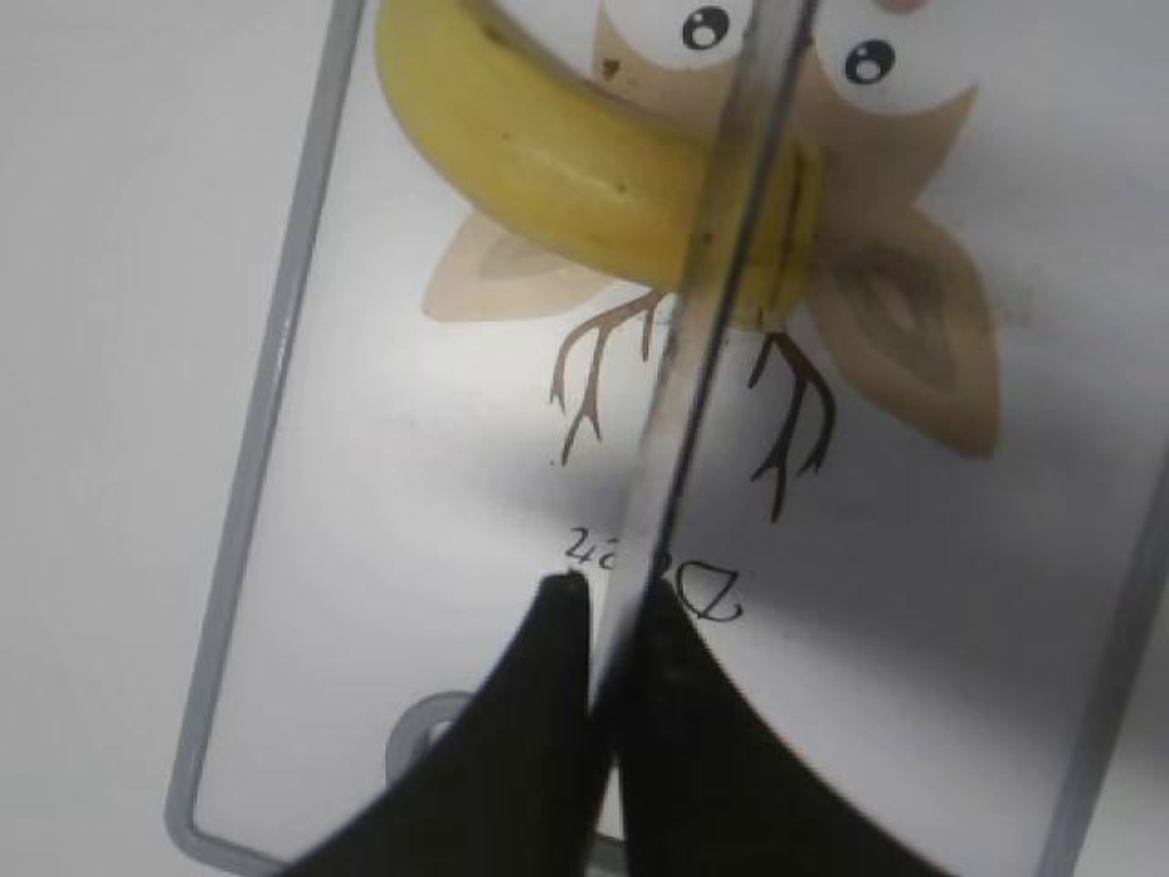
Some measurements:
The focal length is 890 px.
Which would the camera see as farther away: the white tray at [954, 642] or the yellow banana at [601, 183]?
The white tray is deeper.
